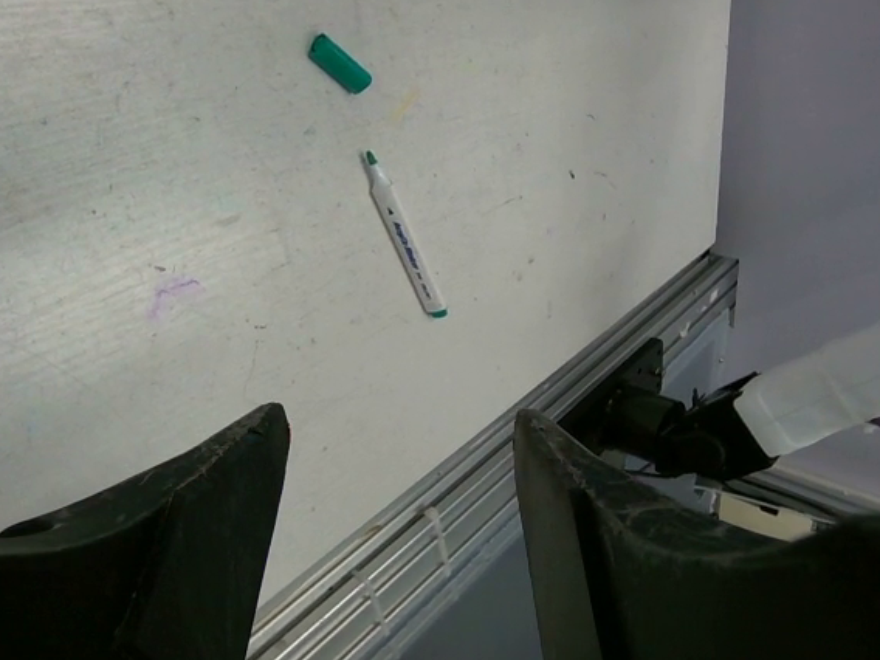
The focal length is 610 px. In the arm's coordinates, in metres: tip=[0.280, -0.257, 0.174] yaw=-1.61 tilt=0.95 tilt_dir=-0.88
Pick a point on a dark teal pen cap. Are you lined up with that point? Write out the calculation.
Dark teal pen cap: at (327, 53)
Where the gripper would land if lowered vertically: (137, 312)
Gap right in the picture ≈ 0.096 m
Gap up in the picture ≈ 0.108 m
Picture right, in the arm's axes = (cos(yaw), sin(yaw)) = (cos(-1.61), sin(-1.61)) = (-0.039, -0.999)
Picture up, in the arm's axes = (-sin(yaw), cos(yaw)) = (0.999, -0.039)
Move = gap right · picture right + gap up · picture up = 0.096 · (-0.039, -0.999) + 0.108 · (0.999, -0.039) = (0.104, -0.100) m
Target = tip + move = (0.280, -0.257) + (0.104, -0.100) = (0.384, -0.357) m
Distance to move = √(0.104² + (-0.100)²) = 0.144 m
Lined up (within 0.02 m)? 0.144 ≥ 0.02, so no
